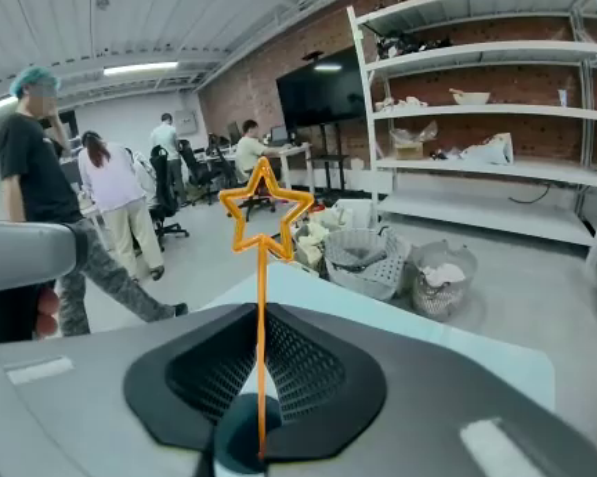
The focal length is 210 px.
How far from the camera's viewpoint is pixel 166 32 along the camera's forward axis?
168.4 cm

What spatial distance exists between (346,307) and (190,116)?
5.616 metres

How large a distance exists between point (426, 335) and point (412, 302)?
0.882 m

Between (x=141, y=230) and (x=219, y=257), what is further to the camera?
(x=219, y=257)

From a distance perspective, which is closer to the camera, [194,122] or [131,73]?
[131,73]

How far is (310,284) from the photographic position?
1.503ft

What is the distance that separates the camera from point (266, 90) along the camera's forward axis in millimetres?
2803

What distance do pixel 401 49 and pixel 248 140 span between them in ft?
6.071

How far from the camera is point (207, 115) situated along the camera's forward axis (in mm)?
4179

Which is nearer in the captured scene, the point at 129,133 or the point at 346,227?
the point at 346,227

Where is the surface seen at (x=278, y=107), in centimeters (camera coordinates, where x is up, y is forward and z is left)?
(204.2, 283.4, 26.5)

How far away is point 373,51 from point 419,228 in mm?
1823

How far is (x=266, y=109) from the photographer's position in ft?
9.842

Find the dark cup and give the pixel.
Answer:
(235, 436)

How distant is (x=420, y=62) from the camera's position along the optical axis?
1216 millimetres

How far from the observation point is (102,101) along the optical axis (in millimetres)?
2654

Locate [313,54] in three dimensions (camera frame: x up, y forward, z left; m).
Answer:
(1.934, 1.719, -0.229)

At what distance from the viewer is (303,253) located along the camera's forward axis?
1.285 meters
